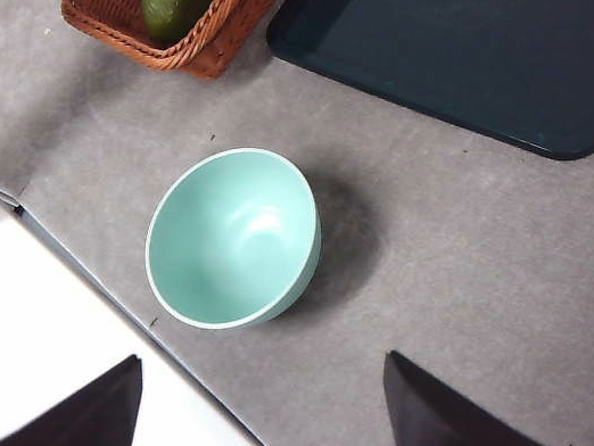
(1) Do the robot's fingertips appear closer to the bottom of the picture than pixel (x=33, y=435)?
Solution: no
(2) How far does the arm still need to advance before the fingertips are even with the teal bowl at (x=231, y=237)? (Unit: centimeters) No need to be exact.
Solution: 25
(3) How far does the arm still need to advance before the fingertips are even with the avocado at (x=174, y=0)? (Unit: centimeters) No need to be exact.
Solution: 37
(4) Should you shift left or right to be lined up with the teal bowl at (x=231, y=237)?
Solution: left
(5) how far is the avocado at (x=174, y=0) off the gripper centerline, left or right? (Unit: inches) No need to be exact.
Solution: left: 3
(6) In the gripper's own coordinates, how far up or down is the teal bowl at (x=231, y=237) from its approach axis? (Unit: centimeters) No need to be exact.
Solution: down: 6
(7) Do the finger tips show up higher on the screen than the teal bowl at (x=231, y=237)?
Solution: no
